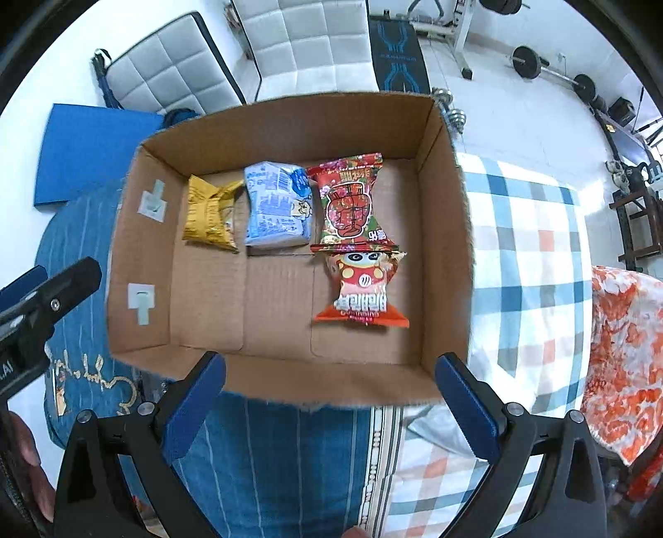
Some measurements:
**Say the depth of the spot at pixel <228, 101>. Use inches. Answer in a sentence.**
The spot at pixel <228, 101> lies at roughly 24.8 inches from the camera.

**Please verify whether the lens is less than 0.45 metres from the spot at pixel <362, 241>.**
Yes

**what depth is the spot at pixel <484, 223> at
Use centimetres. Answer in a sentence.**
The range from the camera to the spot at pixel <484, 223> is 25.3 centimetres.

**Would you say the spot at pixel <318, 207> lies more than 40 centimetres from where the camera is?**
No

